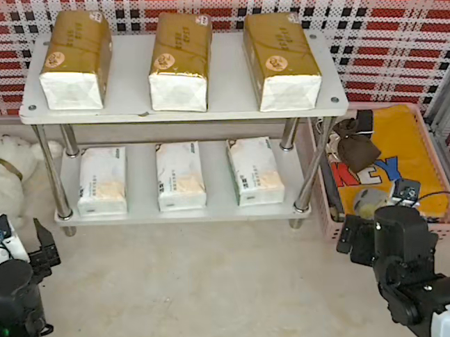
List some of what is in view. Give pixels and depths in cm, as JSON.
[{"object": "brown plush toy in basket", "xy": [357, 151], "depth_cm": 104.4}]
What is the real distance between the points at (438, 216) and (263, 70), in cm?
53.1
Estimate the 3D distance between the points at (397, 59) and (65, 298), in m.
0.89
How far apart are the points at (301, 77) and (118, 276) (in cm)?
50.7
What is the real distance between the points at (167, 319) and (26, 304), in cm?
30.8
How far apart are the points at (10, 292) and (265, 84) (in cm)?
44.7
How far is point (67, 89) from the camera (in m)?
0.73
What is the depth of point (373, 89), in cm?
122.8
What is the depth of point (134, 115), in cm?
76.6
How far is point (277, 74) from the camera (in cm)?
71.1
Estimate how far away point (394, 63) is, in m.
1.18
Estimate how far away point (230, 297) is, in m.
0.95
